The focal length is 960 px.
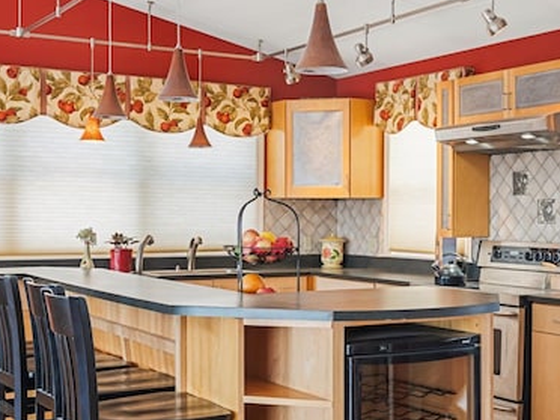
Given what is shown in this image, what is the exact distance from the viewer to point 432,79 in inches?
264

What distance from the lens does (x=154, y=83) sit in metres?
7.35

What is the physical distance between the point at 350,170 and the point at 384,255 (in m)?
0.71

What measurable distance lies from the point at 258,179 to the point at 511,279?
252 centimetres

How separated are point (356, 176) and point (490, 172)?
3.97ft

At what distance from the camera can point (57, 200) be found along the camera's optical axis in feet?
23.3

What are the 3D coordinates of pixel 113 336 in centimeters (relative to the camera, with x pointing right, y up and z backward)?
(-77, -58, -448)

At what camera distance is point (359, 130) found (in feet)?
24.2

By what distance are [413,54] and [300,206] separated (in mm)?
1672

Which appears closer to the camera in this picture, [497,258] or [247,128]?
[497,258]

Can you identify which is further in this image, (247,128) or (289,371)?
(247,128)

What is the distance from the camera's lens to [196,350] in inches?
135

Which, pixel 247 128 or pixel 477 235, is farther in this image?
pixel 247 128

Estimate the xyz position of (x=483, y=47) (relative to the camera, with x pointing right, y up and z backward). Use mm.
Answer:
(1366, 1090, -6374)

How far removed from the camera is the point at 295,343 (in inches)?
128

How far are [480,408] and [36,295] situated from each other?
1.61 meters

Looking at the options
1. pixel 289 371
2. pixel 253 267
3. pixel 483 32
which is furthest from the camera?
pixel 253 267

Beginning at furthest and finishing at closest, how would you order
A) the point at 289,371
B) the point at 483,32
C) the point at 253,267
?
the point at 253,267 > the point at 483,32 > the point at 289,371

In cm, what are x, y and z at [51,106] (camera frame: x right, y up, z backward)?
(-161, 74, -694)

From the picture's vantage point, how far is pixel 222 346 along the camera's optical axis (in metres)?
3.27

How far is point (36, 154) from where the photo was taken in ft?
23.1

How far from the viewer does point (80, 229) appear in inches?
282

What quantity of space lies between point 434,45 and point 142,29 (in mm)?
2226
